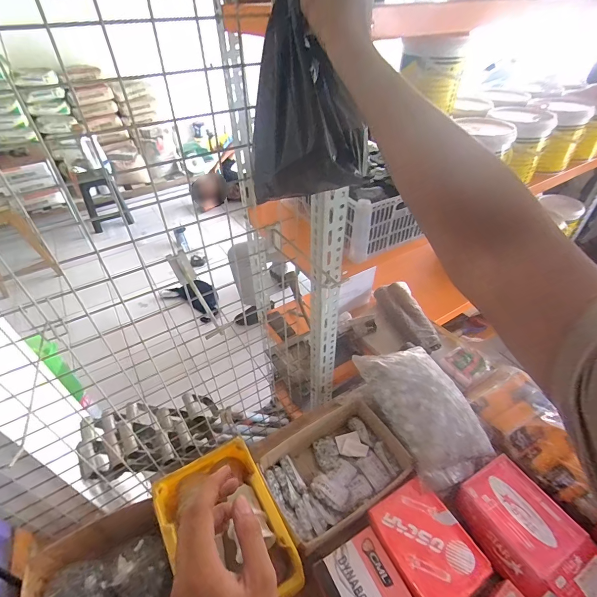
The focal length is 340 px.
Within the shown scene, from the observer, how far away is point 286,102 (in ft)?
1.314

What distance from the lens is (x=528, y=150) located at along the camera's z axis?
3.134ft

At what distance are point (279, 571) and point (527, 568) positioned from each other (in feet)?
1.487

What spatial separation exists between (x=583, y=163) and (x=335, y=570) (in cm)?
141.0

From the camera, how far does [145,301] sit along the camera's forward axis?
224.9cm

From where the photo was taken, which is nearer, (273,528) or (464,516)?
(273,528)

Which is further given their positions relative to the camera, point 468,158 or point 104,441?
point 104,441

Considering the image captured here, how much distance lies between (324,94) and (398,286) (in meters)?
0.908

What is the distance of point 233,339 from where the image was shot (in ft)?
6.749

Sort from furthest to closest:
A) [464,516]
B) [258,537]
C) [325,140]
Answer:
[464,516], [325,140], [258,537]

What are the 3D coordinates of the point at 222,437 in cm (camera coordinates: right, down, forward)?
(-24.2, 44.2, 106.9)

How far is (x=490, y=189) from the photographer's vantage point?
27.4cm

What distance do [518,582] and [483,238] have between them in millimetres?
704

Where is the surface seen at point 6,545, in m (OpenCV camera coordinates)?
(-0.512, 0.433, 0.588)

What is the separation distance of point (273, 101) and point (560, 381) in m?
0.404

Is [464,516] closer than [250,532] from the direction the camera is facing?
No

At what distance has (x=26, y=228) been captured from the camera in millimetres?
2301

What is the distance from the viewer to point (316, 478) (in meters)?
0.741

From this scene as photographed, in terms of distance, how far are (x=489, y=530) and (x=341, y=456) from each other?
31.6cm

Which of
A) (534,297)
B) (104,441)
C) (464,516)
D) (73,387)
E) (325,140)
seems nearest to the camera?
(534,297)

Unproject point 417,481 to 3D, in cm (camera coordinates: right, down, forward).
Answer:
(25.0, 38.6, 70.8)

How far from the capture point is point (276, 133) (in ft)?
1.375

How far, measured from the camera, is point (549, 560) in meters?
0.607
